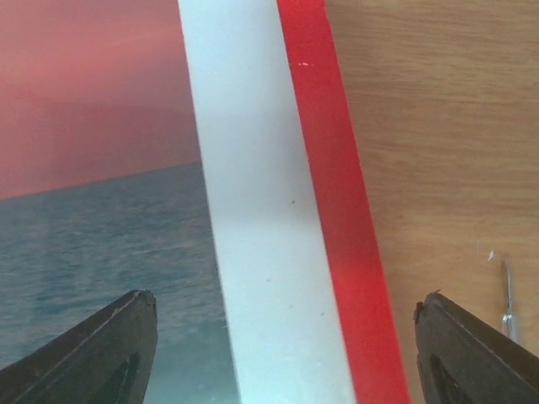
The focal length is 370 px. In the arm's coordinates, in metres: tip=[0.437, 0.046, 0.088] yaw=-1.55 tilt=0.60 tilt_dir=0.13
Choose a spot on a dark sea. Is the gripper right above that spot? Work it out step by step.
Dark sea: pixel (67, 249)
Going straight down, the gripper lands at: (299, 280)
Offset right in the picture ≈ -0.112 m
Offset up in the picture ≈ 0.013 m
Picture right, in the arm's axes = (cos(yaw), sin(yaw)) = (cos(-1.55), sin(-1.55)) = (0.021, -1.000)
Picture up, in the arm's axes = (-sin(yaw), cos(yaw)) = (1.000, 0.021)
Move = offset right × picture right + offset up × picture up = -0.112 × (0.021, -1.000) + 0.013 × (1.000, 0.021) = (0.011, 0.112) m
New position = tip + move = (0.437, 0.046) + (0.011, 0.112) = (0.448, 0.158) m
Distance to move = √(0.011² + 0.112²) = 0.113 m
Lined up (within 0.02 m)? 0.113 ≥ 0.02, so no
